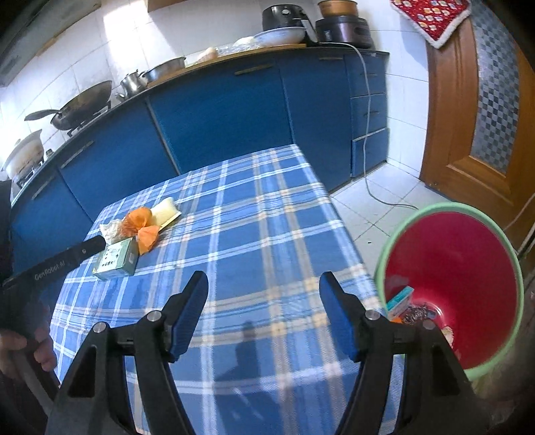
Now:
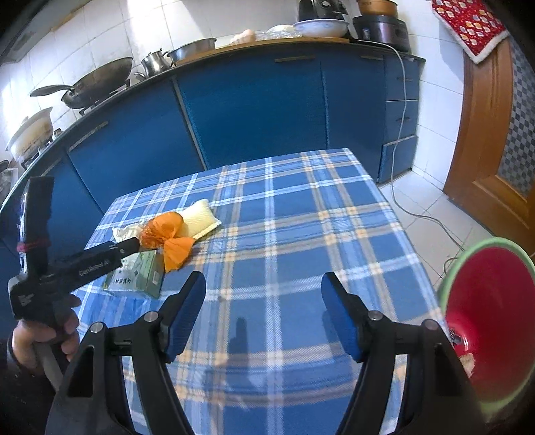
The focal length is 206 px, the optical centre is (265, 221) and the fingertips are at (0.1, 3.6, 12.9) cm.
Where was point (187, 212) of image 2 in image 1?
[156, 208]
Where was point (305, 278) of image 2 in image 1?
[238, 246]
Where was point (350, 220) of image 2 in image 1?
[282, 199]
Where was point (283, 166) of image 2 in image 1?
[236, 165]
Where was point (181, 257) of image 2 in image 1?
[150, 241]
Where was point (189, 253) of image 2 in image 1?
[156, 237]
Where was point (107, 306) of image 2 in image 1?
[95, 289]
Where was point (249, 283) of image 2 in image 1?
[198, 254]
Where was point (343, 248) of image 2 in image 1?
[272, 221]
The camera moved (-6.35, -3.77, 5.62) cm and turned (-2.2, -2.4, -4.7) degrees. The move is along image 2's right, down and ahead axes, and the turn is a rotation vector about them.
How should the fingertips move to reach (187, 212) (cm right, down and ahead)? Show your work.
Match in image 1: (156, 208)
Lens distortion: too large to triangulate
Depth by eye ≈ 26.9 cm
Right of the camera ≈ -10.7 cm
Down from the camera ≈ -1.3 cm
From the fingertips = (right, down, depth) - fingertips = (-10.7, -1.3, 26.9) - (0.1, 3.6, 12.9) = (-10.8, -4.9, 14.0) cm
Between the fingers? no
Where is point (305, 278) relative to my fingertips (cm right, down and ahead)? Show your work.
Match in image 1: (238, 246)
Lens distortion: small
Corrected for the turn = (238, 246) rotated by (2.2, 2.4, 4.7) degrees = (245, 236)
Disparity in x = 245 - 305 = -60 px
Pixels from centre = 245 - 265 = -20 px
Depth = (focal length * move right - pixels from centre * move ahead) / disparity = (206 * (-6.35) - (-20) * 5.62) / (-60) = (-1308.1 - (-112.4)) / (-60) = -1195.7 / (-60) = 19.9 cm
Right of the camera ≈ 4.1 cm
Down from the camera ≈ 5.8 cm
From the fingertips = (right, down, depth) - fingertips = (4.1, 5.8, 19.9) - (0.1, 3.6, 12.9) = (4.0, 2.2, 7.0) cm
Between the fingers? no
